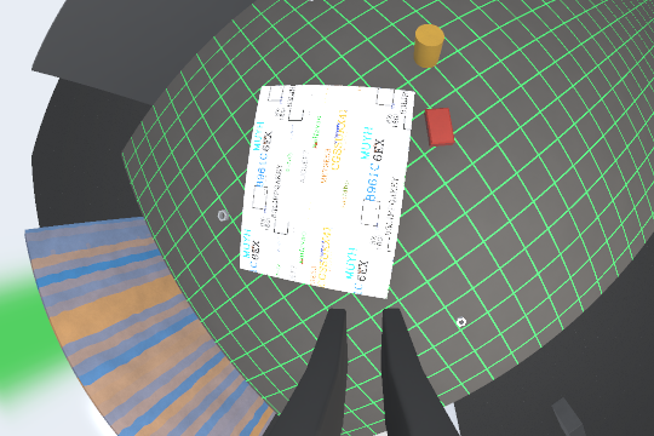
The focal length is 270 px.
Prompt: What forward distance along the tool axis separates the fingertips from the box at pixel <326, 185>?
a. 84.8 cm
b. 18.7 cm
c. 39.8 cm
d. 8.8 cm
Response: b.

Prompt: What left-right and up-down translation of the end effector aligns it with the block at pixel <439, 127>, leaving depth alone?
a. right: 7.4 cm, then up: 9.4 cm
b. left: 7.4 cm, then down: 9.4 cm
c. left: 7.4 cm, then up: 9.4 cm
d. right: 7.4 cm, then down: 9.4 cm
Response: a.

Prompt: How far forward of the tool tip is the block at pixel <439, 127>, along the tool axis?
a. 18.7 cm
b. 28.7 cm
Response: a.

